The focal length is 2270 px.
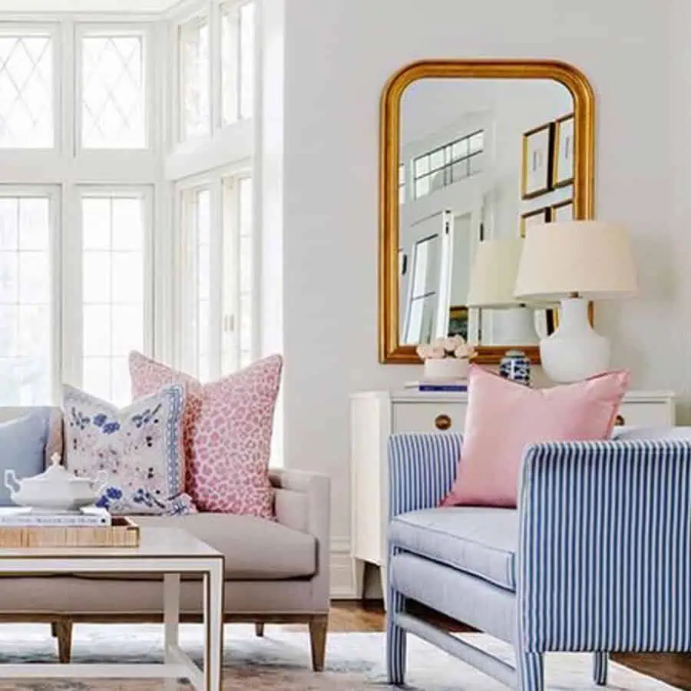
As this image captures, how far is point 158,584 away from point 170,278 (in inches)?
165

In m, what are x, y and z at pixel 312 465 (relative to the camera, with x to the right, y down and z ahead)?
(-0.13, 0.46, 8.73)

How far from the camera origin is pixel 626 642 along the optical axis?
15.9 ft

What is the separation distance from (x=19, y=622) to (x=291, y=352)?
2766 millimetres

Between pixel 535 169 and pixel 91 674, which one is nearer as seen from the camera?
pixel 91 674

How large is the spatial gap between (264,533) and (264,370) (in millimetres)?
842

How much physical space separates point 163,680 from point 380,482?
7.19 ft

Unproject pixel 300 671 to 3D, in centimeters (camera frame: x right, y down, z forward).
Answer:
(-12, 90, 631)

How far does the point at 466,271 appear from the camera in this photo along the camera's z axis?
8853 mm

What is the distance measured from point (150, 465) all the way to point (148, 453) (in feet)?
0.13

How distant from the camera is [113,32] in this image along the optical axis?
33.7ft

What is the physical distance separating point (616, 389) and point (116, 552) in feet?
5.48

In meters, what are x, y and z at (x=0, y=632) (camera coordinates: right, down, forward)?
(-1.11, 0.92, 7.30)

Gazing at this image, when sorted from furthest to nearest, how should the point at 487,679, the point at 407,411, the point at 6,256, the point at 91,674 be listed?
the point at 6,256
the point at 407,411
the point at 487,679
the point at 91,674

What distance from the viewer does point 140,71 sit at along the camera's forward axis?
33.8 ft

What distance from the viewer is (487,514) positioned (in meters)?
5.71

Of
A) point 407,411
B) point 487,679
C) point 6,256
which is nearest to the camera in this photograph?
point 487,679

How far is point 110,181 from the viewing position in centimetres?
1021

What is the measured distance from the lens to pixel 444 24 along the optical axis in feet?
29.1

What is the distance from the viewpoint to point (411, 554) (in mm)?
6055

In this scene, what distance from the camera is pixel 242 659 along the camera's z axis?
6563mm

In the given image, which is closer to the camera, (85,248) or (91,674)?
(91,674)

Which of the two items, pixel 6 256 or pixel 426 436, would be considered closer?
pixel 426 436
